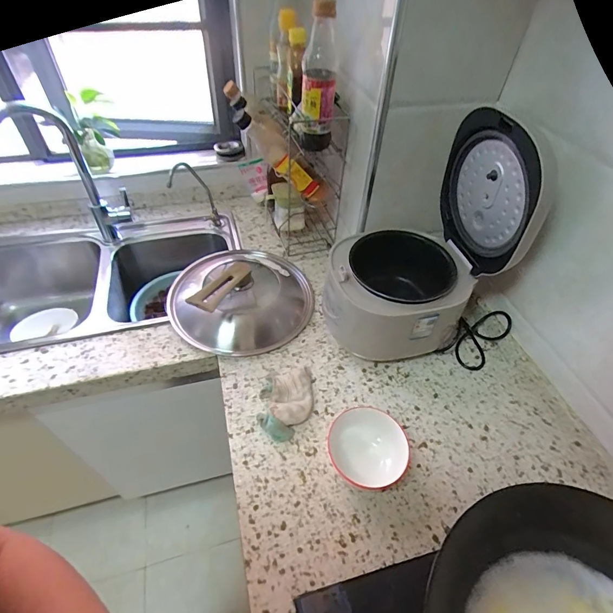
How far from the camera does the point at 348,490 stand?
0.586 metres

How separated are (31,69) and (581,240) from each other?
4.593ft

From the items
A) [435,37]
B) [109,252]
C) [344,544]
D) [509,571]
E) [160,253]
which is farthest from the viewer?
[160,253]

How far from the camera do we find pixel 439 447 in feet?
2.096

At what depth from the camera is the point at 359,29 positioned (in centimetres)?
66.8

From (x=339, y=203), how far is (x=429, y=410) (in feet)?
1.628

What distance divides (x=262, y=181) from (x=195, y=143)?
0.982 ft

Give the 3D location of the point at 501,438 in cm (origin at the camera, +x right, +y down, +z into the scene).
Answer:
(34.8, 23.5, 65.5)

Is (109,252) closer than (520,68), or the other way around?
(520,68)

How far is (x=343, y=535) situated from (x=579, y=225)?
60.5 cm

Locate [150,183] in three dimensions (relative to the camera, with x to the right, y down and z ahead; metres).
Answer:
(-0.447, -0.353, 1.050)

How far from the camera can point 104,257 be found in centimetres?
95.5

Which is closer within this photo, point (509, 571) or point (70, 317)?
point (509, 571)

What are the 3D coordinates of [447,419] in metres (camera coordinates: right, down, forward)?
(0.260, 0.210, 0.678)

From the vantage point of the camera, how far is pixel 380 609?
18.90 inches

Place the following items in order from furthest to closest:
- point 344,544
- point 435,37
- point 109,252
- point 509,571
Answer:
point 109,252 → point 435,37 → point 344,544 → point 509,571

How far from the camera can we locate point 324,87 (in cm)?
68.1

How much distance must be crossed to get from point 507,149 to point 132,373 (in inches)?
30.21

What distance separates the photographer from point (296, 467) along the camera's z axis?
60.7cm

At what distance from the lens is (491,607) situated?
0.412 meters

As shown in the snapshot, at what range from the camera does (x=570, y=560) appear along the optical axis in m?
0.448

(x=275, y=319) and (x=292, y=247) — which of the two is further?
(x=292, y=247)

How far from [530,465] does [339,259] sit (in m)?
0.488
